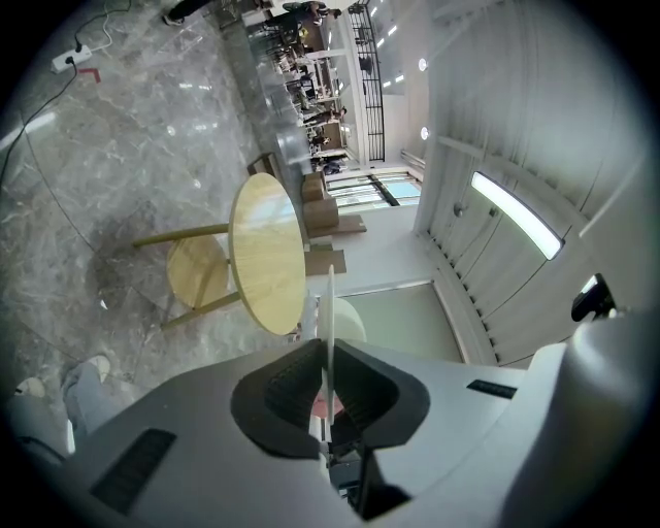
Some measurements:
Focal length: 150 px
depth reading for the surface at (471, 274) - 6.1 feet
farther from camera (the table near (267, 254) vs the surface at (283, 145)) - the surface at (283, 145)
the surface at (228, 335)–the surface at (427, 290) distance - 9.5 feet
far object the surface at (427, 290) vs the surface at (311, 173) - the surface at (311, 173)
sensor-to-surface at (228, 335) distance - 3.3 feet
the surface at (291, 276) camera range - 2.1 feet
